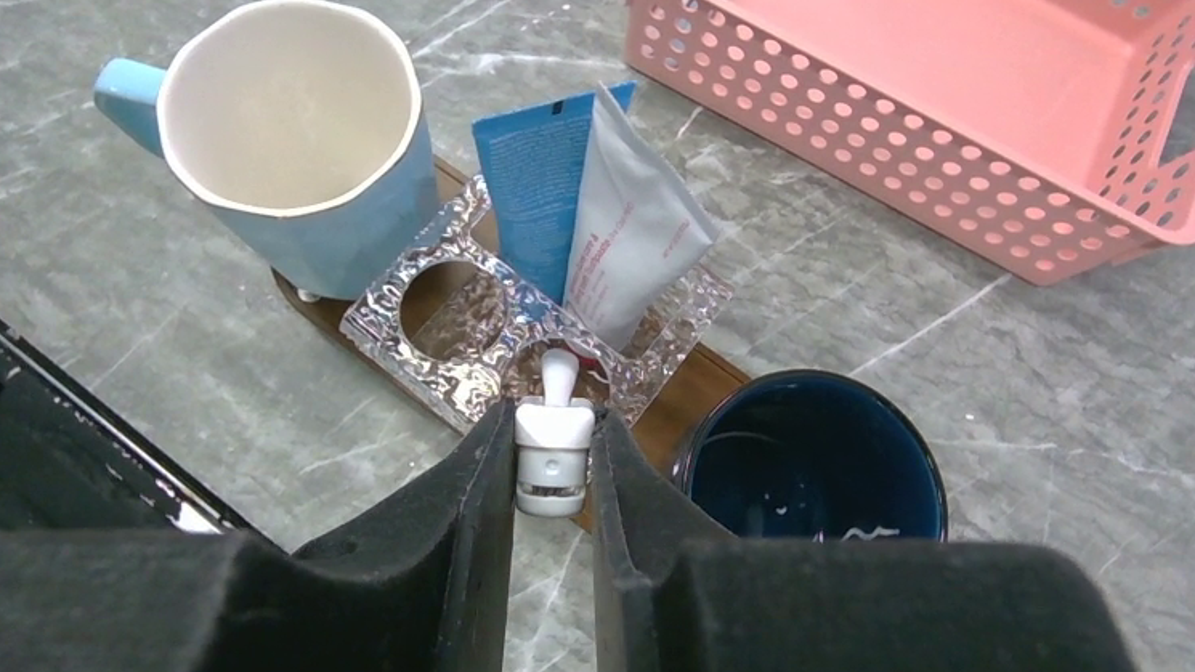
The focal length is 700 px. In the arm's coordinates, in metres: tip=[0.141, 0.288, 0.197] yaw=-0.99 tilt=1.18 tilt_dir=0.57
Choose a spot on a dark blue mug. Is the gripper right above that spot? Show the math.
Dark blue mug: pixel (807, 464)
Going straight down, the gripper lands at: (555, 420)
Error right in the picture ≈ 0.108 m
Error up in the picture ≈ 0.011 m (as if seen from straight overhead; perspective puts the point's pixel below the landing spot)
Picture right, in the arm's axes = (cos(yaw), sin(yaw)) = (cos(-0.99), sin(-0.99)) = (0.549, -0.836)
Picture up, in the arm's axes = (-sin(yaw), cos(yaw)) = (0.836, 0.549)
Move = error right × picture right + error up × picture up = 0.108 × (0.549, -0.836) + 0.011 × (0.836, 0.549) = (0.068, -0.084) m
New position = tip + move = (0.141, 0.288) + (0.068, -0.084) = (0.209, 0.204) m
Distance to move = √(0.068² + (-0.084)²) = 0.108 m
Lined up (within 0.02 m)? 0.108 ≥ 0.02, so no
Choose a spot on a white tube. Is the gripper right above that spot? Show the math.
White tube: pixel (642, 223)
Going straight down, the gripper lands at: (555, 420)
Error right in the picture ≈ 0.023 m
Error up in the picture ≈ 0.060 m
Picture right, in the arm's axes = (cos(yaw), sin(yaw)) = (cos(-0.99), sin(-0.99)) = (0.549, -0.836)
Picture up, in the arm's axes = (-sin(yaw), cos(yaw)) = (0.836, 0.549)
Move = error right × picture right + error up × picture up = 0.023 × (0.549, -0.836) + 0.060 × (0.836, 0.549) = (0.063, 0.014) m
New position = tip + move = (0.141, 0.288) + (0.063, 0.014) = (0.204, 0.302) m
Distance to move = √(0.063² + 0.014²) = 0.065 m
Lined up (within 0.02 m)? 0.065 ≥ 0.02, so no
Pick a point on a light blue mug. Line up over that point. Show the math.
Light blue mug: pixel (278, 113)
Going straight down, the gripper lands at: (555, 420)
Error right in the picture ≈ -0.106 m
Error up in the picture ≈ 0.130 m
Picture right, in the arm's axes = (cos(yaw), sin(yaw)) = (cos(-0.99), sin(-0.99)) = (0.549, -0.836)
Picture up, in the arm's axes = (-sin(yaw), cos(yaw)) = (0.836, 0.549)
Move = error right × picture right + error up × picture up = -0.106 × (0.549, -0.836) + 0.130 × (0.836, 0.549) = (0.050, 0.160) m
New position = tip + move = (0.141, 0.288) + (0.050, 0.160) = (0.191, 0.448) m
Distance to move = √(0.050² + 0.160²) = 0.168 m
Lined up already (within 0.02 m)? 0.168 ≥ 0.02, so no
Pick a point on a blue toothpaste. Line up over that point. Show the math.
Blue toothpaste: pixel (533, 137)
Going straight down, the gripper lands at: (555, 420)
Error right in the picture ≈ -0.008 m
Error up in the picture ≈ 0.081 m
Picture right, in the arm's axes = (cos(yaw), sin(yaw)) = (cos(-0.99), sin(-0.99)) = (0.549, -0.836)
Picture up, in the arm's axes = (-sin(yaw), cos(yaw)) = (0.836, 0.549)
Move = error right × picture right + error up × picture up = -0.008 × (0.549, -0.836) + 0.081 × (0.836, 0.549) = (0.063, 0.051) m
New position = tip + move = (0.141, 0.288) + (0.063, 0.051) = (0.204, 0.339) m
Distance to move = √(0.063² + 0.051²) = 0.081 m
Lined up already (within 0.02 m)? 0.081 ≥ 0.02, so no
